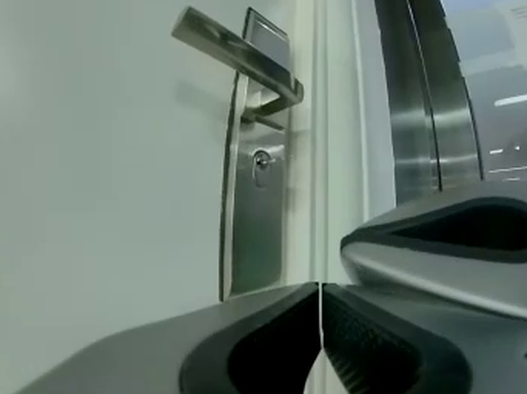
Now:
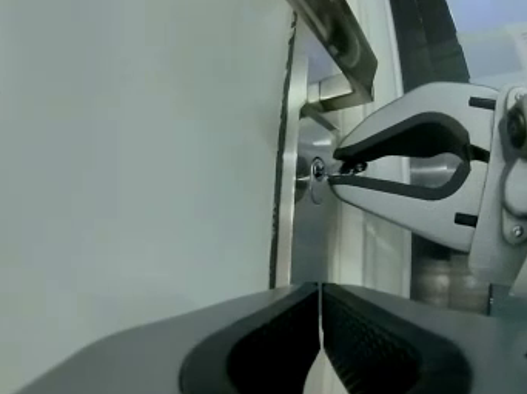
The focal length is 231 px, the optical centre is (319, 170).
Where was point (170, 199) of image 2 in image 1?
[141, 182]
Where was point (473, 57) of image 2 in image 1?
[462, 41]
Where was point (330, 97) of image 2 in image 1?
[267, 102]
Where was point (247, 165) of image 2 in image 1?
[197, 159]
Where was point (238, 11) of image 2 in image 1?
[187, 49]
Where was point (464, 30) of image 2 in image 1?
[452, 13]
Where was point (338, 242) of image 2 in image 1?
[287, 219]
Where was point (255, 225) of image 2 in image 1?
[205, 201]
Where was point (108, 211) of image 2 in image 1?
[104, 188]
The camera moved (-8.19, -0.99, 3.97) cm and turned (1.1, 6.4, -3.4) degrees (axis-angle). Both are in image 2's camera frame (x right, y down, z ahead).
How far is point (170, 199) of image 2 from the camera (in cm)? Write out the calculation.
Match in image 1: (141, 182)
Lens distortion: too large to triangulate
Estimated depth: about 9.3 cm
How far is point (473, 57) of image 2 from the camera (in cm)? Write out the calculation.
Match in image 1: (462, 41)
Lens distortion: too large to triangulate
Estimated depth: about 58.0 cm
